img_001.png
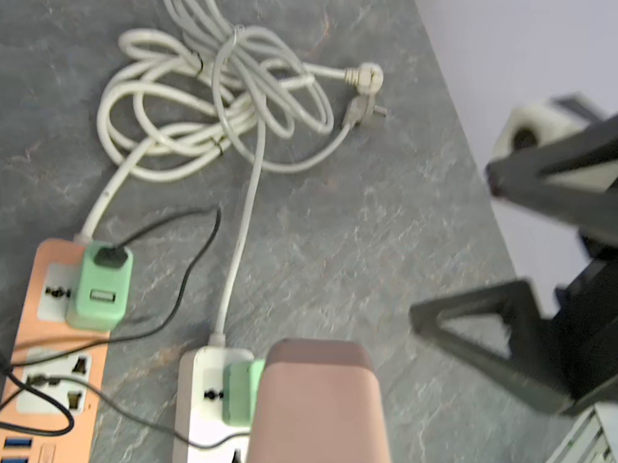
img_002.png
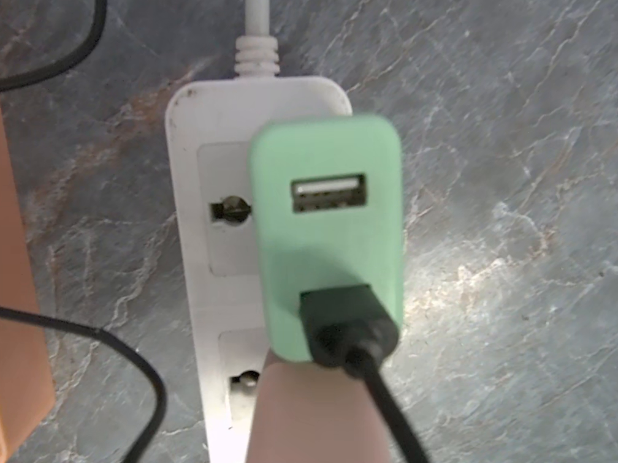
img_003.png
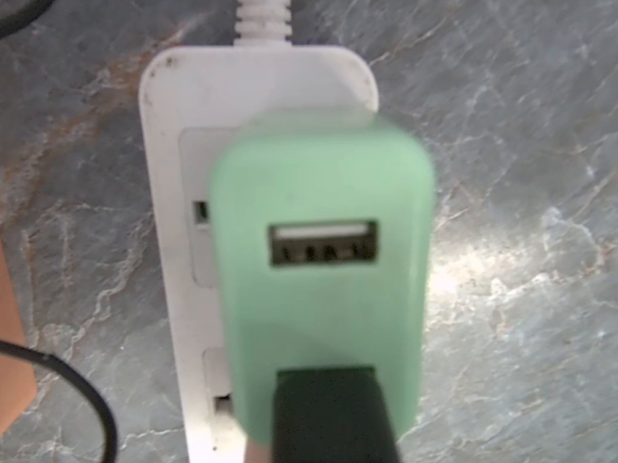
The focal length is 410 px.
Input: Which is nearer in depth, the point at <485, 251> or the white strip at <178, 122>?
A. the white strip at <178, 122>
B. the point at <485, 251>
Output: A
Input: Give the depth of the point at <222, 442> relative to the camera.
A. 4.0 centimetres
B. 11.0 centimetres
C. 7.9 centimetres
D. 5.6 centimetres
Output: B
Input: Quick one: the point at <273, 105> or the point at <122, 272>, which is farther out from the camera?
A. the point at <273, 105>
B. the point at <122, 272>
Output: B
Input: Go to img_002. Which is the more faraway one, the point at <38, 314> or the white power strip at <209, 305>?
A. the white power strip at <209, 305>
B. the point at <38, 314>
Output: B
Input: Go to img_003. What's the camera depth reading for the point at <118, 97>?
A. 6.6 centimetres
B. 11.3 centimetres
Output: B
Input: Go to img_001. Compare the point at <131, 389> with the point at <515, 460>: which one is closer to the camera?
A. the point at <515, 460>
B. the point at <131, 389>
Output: B
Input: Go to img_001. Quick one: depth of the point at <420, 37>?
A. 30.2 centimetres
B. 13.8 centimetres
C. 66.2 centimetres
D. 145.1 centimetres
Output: C
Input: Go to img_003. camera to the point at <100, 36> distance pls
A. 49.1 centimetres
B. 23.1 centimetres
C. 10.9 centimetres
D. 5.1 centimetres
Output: C
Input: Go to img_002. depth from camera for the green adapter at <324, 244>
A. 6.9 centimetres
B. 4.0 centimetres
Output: A
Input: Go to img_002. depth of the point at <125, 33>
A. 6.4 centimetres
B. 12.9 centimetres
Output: B
